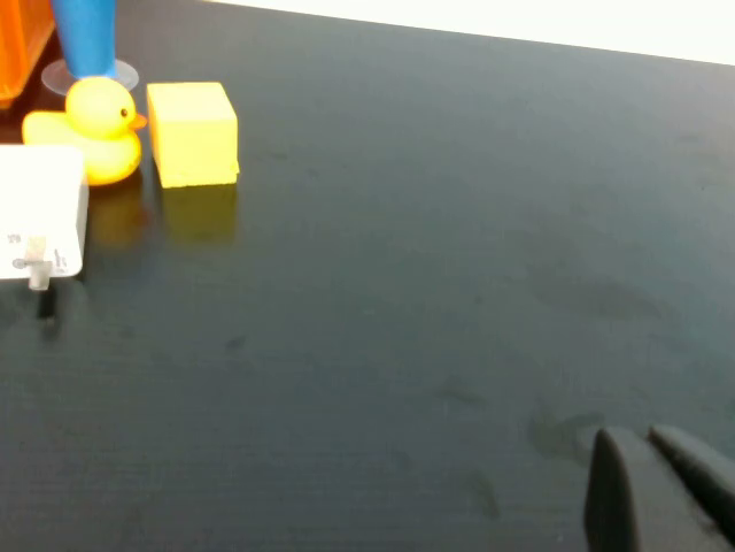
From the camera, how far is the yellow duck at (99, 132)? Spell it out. thirty-two centimetres
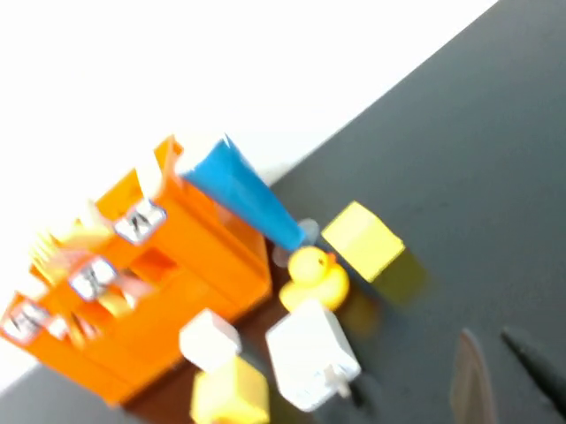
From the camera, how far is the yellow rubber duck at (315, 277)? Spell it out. thirty-eight centimetres
